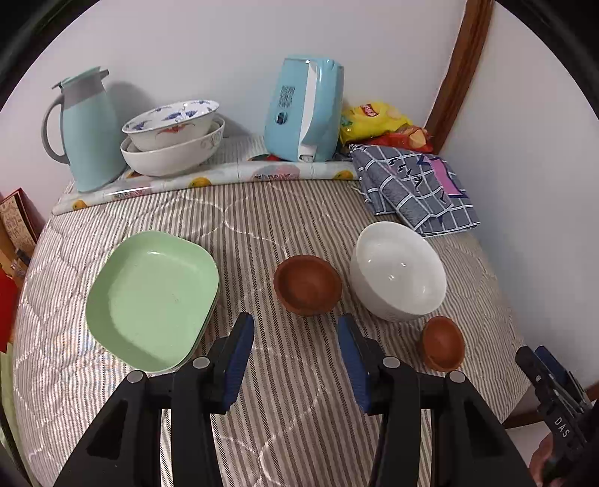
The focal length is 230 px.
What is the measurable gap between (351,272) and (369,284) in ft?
0.128

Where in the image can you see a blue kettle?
(305, 111)

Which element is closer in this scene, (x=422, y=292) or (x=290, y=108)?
(x=422, y=292)

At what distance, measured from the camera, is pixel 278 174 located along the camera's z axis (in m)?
0.352

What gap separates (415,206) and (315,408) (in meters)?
0.296

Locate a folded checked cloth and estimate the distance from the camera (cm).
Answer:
[416,187], 36.7 cm

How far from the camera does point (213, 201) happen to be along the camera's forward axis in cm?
32.2

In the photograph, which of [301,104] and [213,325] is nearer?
[213,325]

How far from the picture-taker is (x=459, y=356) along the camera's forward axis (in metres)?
0.206

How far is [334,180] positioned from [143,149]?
1.089 feet

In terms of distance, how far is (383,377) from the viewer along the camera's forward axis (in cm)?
7.2

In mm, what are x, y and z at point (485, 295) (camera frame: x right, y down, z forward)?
(341, 62, 306)

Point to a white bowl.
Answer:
(401, 270)

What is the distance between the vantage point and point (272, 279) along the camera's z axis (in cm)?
26.4

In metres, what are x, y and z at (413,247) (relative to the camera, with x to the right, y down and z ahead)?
(0.150, -0.017, 0.266)

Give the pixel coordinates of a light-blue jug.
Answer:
(86, 131)

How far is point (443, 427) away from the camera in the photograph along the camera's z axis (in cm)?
4.8

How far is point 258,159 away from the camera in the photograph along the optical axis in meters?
0.398

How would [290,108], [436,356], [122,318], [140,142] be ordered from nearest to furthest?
[122,318] → [436,356] → [140,142] → [290,108]

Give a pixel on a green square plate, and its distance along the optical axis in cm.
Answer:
(152, 300), 21.1 cm

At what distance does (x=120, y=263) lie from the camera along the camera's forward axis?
0.211 meters

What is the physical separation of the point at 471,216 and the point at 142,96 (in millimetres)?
726

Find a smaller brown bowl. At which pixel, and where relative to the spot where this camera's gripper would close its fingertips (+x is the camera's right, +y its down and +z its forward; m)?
(444,343), offset (0.185, 0.069, 0.100)
